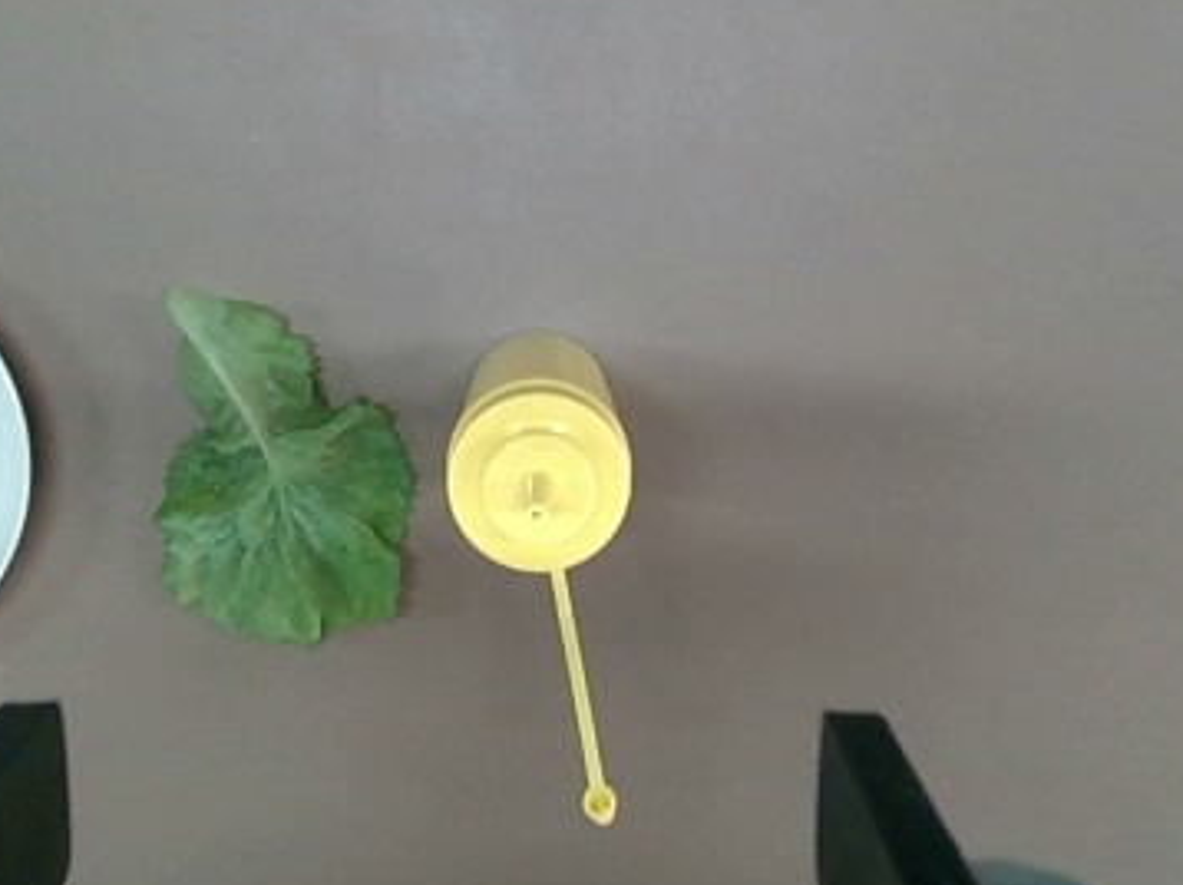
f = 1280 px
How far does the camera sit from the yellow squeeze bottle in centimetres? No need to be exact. About 41 cm.
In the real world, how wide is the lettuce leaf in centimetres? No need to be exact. About 11 cm.
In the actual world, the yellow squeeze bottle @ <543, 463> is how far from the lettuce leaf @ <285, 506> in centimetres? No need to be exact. About 20 cm.
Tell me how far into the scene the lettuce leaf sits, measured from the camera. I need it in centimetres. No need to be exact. About 57 cm.
